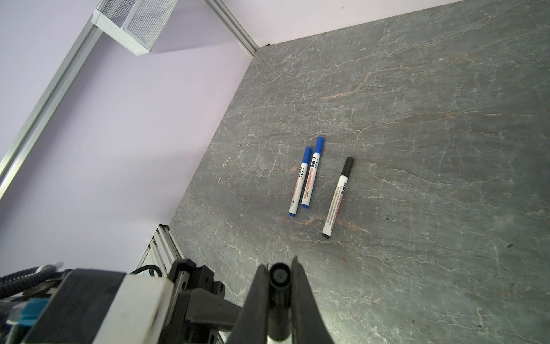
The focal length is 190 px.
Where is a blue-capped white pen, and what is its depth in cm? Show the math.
Position in the image: (293, 209)
Opposite edges: (291, 216), (309, 147)
Size in pixels = sqrt((309 - 291)^2 + (216 - 147)^2) = 71 px
True size: about 13.8 cm
Depth = focal length * true size / size in pixels = 190 * 13.8 / 71 = 36.9 cm
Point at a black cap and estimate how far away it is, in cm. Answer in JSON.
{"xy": [348, 165], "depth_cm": 34.0}
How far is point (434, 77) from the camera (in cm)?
31.3
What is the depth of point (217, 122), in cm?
73.7
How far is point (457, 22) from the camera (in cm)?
32.2
